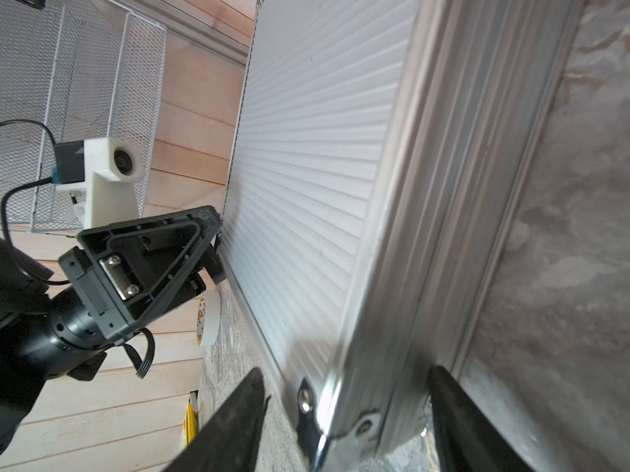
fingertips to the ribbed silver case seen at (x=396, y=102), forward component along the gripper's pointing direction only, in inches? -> 0.3 in
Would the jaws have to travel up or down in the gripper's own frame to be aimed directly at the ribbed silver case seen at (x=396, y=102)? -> up
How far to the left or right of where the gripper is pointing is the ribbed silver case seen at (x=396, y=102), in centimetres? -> right by 1.1 cm
